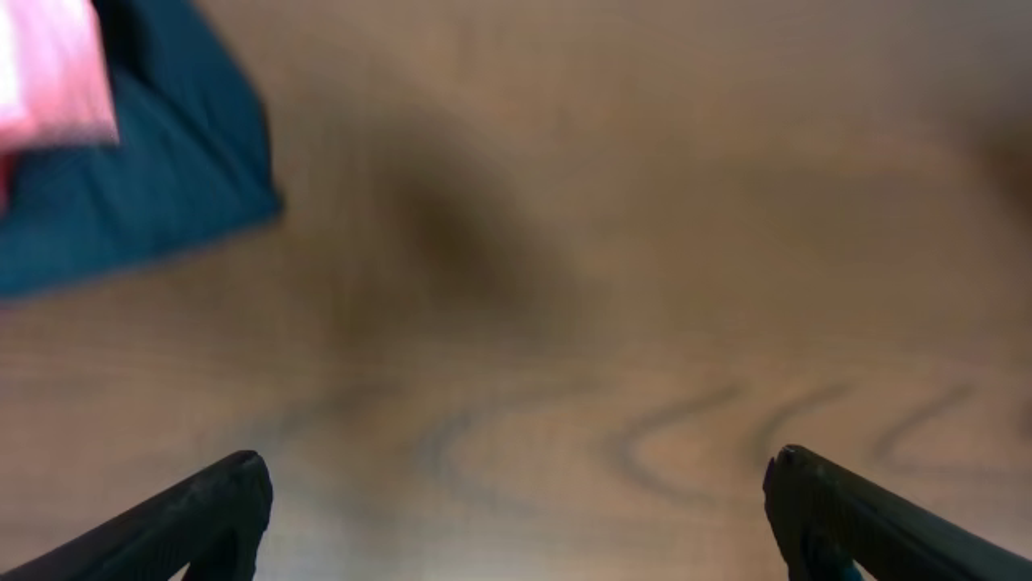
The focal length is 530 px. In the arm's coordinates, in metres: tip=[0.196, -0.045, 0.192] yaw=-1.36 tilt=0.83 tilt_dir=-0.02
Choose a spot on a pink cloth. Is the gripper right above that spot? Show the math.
Pink cloth: pixel (55, 91)
Going straight down, the gripper lands at: (422, 478)
Offset right in the image ≈ -0.160 m
Offset up in the image ≈ 0.141 m
Image right, in the arm's axes = (cos(yaw), sin(yaw)) = (cos(-1.36), sin(-1.36)) = (0.209, -0.978)
Image up, in the arm's axes = (-sin(yaw), cos(yaw)) = (0.978, 0.209)
Move = offset right * image right + offset up * image up = -0.160 * (0.209, -0.978) + 0.141 * (0.978, 0.209) = (0.104, 0.186) m
Goal = tip + move = (0.196, -0.045) + (0.104, 0.186) = (0.300, 0.141) m
Distance to move = sqrt(0.104^2 + 0.186^2) = 0.213 m
Lined up (within 0.02 m)? 0.213 >= 0.02, so no
